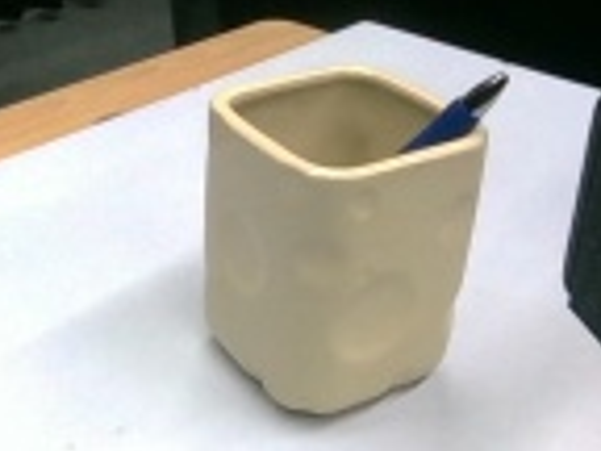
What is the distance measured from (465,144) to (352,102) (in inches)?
2.71

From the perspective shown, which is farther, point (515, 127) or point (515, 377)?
point (515, 127)

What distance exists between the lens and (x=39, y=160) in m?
0.516

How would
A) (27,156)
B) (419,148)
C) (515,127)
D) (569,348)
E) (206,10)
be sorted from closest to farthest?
1. (419,148)
2. (569,348)
3. (27,156)
4. (515,127)
5. (206,10)

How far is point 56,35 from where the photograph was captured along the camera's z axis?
2.441 m

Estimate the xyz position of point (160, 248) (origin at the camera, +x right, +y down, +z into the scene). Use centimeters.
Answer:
(-7.0, 1.1, 44.4)

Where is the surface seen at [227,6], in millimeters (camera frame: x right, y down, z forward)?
(-130, -381, 1560)

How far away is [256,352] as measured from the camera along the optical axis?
344 millimetres

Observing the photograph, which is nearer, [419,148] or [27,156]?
[419,148]

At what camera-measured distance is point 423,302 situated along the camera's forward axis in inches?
13.39

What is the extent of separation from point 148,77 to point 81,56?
5.733 feet

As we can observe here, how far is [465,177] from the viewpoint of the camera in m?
0.320

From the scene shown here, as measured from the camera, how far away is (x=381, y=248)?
312mm

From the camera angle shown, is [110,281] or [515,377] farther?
[110,281]

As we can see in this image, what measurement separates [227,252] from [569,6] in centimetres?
86.9

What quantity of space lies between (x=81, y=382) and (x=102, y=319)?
4.2 cm

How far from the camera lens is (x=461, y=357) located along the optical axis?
390mm

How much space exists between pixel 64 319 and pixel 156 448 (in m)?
0.089

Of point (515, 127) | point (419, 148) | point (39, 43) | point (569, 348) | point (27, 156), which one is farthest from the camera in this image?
point (39, 43)

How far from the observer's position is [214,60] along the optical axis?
27.84 inches

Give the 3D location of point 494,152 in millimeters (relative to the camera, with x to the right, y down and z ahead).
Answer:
(115, -45, 563)

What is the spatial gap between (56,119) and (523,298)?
0.333 metres

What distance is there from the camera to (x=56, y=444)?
0.326m
